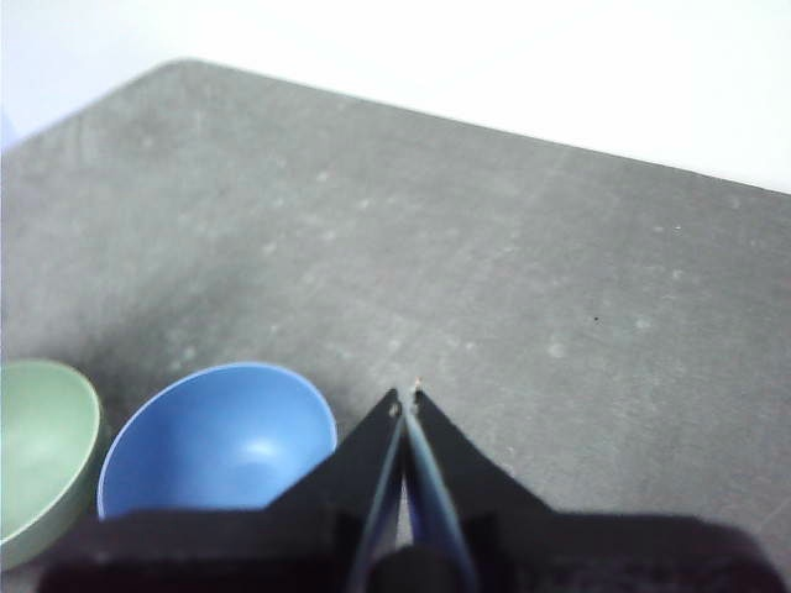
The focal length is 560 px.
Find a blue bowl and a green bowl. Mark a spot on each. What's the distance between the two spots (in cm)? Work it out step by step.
Blue bowl: pixel (216, 437), depth ≈ 42.7 cm
Green bowl: pixel (43, 446), depth ≈ 43.8 cm
Offset across the image ≈ 14.0 cm
Depth offset = 43.8 − 42.7 = 1.1 cm
Distance = √(offset across the image² + depth offset²) = √(14.0² + 1.1²) = 14.0 cm
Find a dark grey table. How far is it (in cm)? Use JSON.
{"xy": [556, 272], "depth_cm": 57.4}
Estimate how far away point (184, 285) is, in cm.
57.8
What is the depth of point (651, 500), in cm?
40.3
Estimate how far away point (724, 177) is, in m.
0.686
